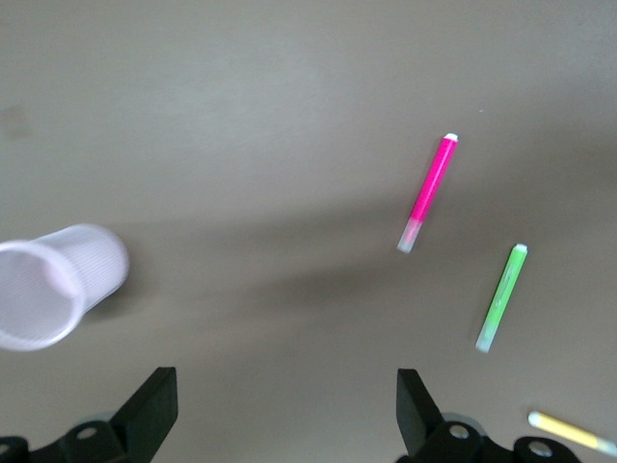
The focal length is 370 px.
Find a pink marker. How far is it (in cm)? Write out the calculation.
Location: (448, 144)
Edges: (403, 251), (452, 134)
Span in pixels = sqrt((452 - 403)^2 + (251 - 134)^2) = 127 px
Physical span: about 13.3 cm
Distance from the camera = focal length * physical span / span in pixels = 370 * 13.3 / 127 = 38.7 cm
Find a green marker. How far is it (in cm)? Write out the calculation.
Location: (519, 251)
Edges: (480, 350), (522, 244)
Span in pixels = sqrt((522 - 480)^2 + (350 - 244)^2) = 114 px
Physical span: about 13.6 cm
Distance from the camera = focal length * physical span / span in pixels = 370 * 13.6 / 114 = 44.1 cm
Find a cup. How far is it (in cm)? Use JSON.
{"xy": [35, 313], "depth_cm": 34.5}
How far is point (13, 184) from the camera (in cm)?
37.2
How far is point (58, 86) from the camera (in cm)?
35.6
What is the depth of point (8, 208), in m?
0.38
